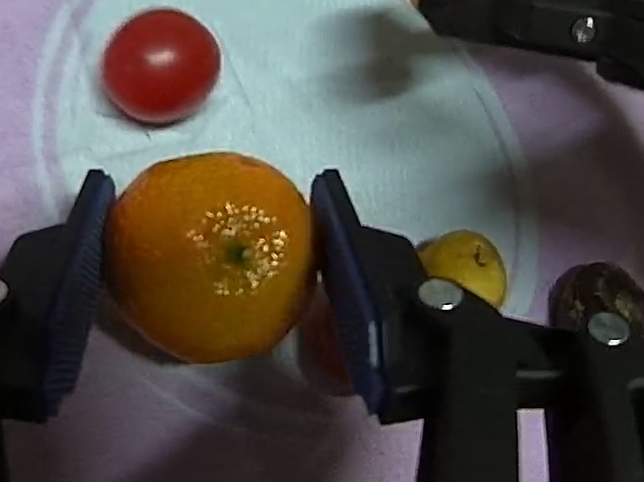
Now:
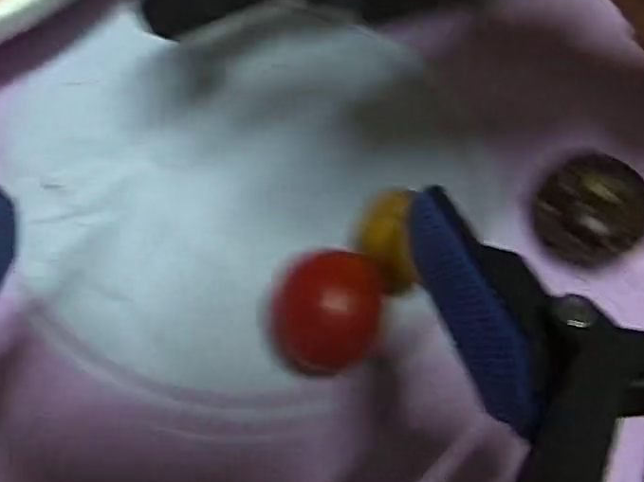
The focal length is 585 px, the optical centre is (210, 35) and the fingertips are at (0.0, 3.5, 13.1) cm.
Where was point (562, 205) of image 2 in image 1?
[590, 309]
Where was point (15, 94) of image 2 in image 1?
out of view
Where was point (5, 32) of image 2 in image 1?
out of view
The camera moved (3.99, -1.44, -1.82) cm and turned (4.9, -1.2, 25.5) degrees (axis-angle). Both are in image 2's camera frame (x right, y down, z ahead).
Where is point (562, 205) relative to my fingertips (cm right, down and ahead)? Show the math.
Match in image 1: (590, 309)
Lens distortion: too large to triangulate
Depth ≈ 14.2 cm
Right of the camera ≈ 10.2 cm
Down from the camera ≈ 5.0 cm
Offset = (right, down, depth) - fingertips = (10.2, 5.0, 14.2) - (0.0, 3.5, 13.1) = (10.2, 1.5, 1.1) cm
Between the fingers? no
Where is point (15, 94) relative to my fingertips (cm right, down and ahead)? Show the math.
Match in image 1: out of view, so can't triangulate
Depth ≈ 19.8 cm
Right of the camera ≈ -6.9 cm
Down from the camera ≈ 2.1 cm
Offset = (right, down, depth) - fingertips = (-6.9, 2.1, 19.8) - (0.0, 3.5, 13.1) = (-6.9, -1.4, 6.7) cm
Between the fingers? no
